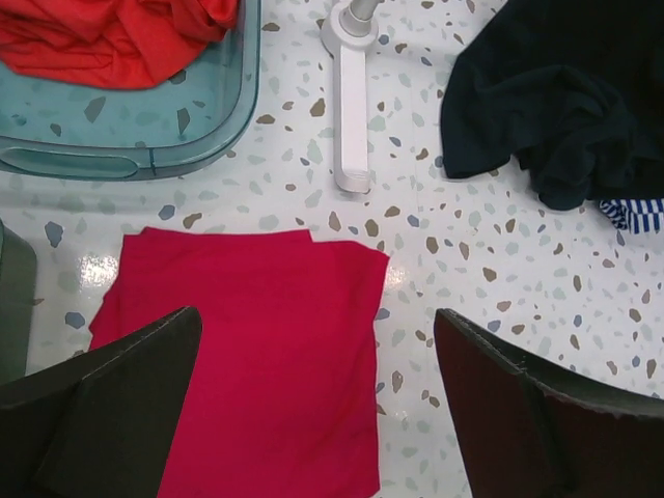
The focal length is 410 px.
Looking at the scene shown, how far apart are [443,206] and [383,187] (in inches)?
2.93

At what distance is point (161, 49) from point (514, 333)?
0.46 meters

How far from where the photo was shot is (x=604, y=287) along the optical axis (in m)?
0.50

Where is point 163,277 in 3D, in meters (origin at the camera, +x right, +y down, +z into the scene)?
(-0.143, 0.021, 0.329)

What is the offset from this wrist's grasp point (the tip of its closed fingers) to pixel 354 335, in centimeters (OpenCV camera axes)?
(2.2, 5.1, 21.7)

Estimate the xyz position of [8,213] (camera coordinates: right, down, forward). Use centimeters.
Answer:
(-26.7, -3.2, 32.4)

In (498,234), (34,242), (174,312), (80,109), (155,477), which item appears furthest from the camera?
(498,234)

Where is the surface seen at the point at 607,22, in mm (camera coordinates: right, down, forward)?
(301, -257, 447)

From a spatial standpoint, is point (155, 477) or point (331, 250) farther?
point (331, 250)

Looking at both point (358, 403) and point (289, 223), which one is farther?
point (289, 223)

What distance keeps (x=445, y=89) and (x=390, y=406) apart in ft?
1.19

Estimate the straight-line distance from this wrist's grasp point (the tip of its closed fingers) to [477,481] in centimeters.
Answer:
7.2

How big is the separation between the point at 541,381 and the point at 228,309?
29.9cm

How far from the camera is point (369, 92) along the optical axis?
0.45m

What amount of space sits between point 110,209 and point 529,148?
0.44 meters

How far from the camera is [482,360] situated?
10.2cm

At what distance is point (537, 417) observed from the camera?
75 mm

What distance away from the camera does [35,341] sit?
31.3 centimetres

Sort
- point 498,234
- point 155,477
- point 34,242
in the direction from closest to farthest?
point 155,477 → point 34,242 → point 498,234

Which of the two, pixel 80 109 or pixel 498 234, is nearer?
pixel 80 109

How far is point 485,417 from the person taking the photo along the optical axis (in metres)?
0.10

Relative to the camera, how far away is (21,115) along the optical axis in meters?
0.34

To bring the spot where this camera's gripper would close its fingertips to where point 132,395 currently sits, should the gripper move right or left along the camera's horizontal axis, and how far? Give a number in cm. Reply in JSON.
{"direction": "left", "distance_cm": 4.2}

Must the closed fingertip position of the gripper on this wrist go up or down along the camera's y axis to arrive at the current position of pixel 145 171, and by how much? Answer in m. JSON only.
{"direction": "up", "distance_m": 0.082}

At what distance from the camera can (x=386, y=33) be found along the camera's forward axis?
47.2 centimetres

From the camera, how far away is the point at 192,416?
0.32 m

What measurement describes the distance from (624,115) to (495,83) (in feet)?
0.44
